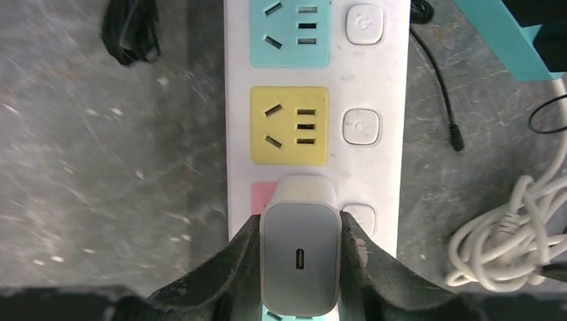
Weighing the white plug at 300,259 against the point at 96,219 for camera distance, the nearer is the white plug at 300,259.
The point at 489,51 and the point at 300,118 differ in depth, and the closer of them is the point at 300,118.
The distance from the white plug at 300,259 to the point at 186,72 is 11.8 cm.
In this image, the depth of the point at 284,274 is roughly 11.6 cm.
